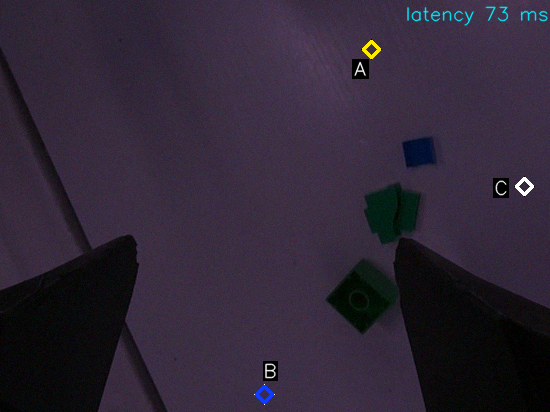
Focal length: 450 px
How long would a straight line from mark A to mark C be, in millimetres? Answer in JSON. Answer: {"answer_mm": 115}
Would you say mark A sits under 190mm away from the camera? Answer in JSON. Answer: {"answer": false}
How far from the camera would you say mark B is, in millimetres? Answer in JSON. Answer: {"answer_mm": 360}
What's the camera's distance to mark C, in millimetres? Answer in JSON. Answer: {"answer_mm": 240}
